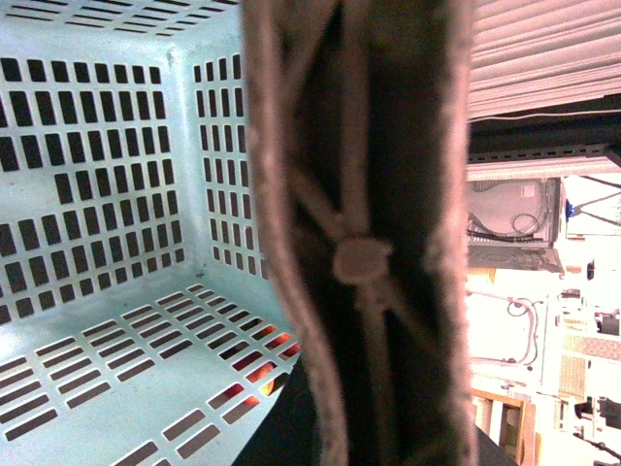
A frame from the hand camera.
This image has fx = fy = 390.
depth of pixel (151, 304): 33 cm
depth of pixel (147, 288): 34 cm
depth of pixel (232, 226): 32 cm
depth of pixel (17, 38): 24 cm
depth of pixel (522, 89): 64 cm
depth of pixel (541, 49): 57 cm
